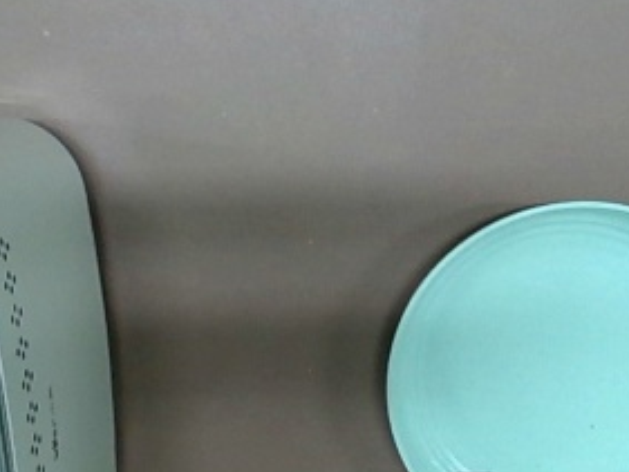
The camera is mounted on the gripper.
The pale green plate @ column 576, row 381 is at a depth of 49 cm.
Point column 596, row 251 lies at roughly 48 cm from the camera.
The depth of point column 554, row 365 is 49 cm.
